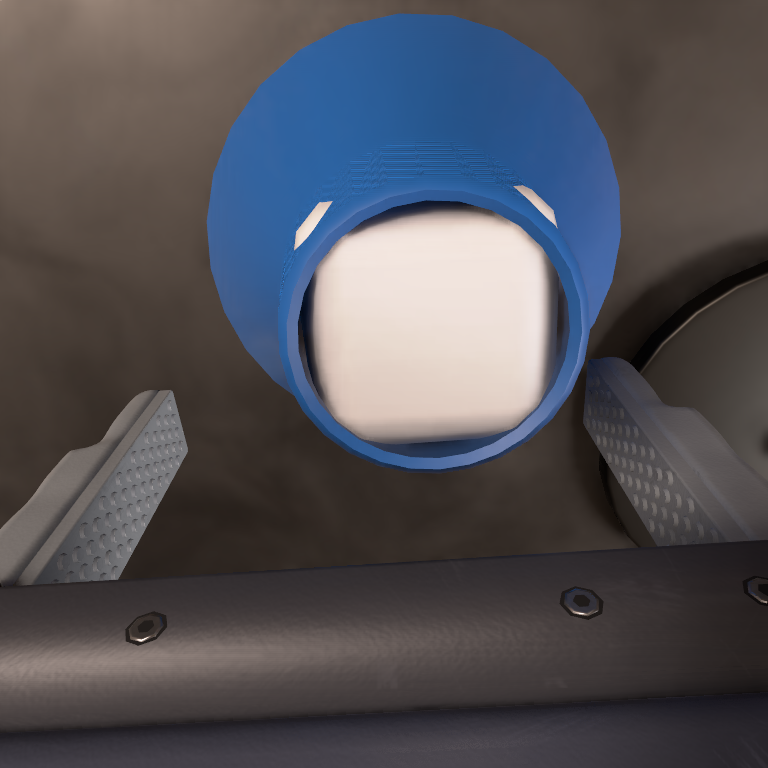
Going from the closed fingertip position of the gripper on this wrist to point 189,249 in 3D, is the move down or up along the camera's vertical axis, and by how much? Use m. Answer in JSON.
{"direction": "up", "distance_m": 0.051}

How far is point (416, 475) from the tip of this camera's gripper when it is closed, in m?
0.080

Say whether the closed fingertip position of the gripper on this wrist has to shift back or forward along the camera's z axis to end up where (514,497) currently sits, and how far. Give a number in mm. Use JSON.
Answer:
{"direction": "forward", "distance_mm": 77}

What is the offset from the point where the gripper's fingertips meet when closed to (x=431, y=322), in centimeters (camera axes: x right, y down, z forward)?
(0.6, -1.2, -10.4)

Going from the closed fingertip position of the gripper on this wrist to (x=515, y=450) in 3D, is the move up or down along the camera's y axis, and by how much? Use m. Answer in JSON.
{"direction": "down", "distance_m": 0.020}

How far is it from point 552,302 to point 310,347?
0.084ft

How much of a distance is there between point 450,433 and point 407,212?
0.024 metres

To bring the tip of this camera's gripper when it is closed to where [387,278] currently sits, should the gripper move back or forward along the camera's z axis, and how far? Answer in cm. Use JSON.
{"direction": "back", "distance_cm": 10.6}

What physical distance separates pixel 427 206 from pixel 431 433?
0.024 m

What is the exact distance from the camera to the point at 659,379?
209mm

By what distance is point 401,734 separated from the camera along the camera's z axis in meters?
0.055

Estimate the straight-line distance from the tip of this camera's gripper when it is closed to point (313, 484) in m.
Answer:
0.086

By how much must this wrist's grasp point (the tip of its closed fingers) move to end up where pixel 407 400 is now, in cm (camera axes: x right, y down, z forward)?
(0.3, -0.4, -10.1)

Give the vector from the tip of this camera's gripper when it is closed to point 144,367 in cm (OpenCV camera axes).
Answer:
(-8.7, -1.2, 5.4)

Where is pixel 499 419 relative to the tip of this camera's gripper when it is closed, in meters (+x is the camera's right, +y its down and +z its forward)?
(0.013, -0.002, -0.100)

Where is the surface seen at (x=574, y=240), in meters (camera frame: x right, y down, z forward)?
(0.027, -0.021, 0.086)

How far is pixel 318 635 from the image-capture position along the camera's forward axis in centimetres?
6.7

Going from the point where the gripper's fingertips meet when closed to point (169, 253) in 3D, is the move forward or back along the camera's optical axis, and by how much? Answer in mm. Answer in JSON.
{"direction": "forward", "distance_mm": 38}

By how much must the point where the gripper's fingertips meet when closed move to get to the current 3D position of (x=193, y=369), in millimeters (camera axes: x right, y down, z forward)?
(-69, -11, 55)

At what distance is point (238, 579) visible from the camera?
76mm
